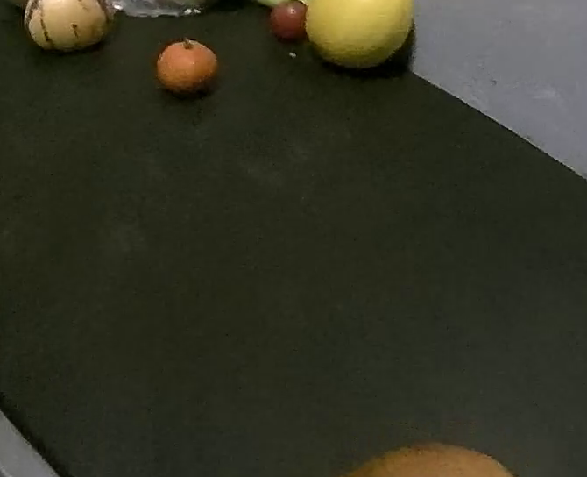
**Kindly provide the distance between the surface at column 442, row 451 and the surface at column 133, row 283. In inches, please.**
around 5.3 in

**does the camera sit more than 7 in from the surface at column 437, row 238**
yes

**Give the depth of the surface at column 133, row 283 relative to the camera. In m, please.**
around 0.229 m

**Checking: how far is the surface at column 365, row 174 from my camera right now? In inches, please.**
around 11.4 in

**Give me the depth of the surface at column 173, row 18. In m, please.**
around 0.399 m

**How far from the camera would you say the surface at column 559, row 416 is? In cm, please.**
around 20.1 cm

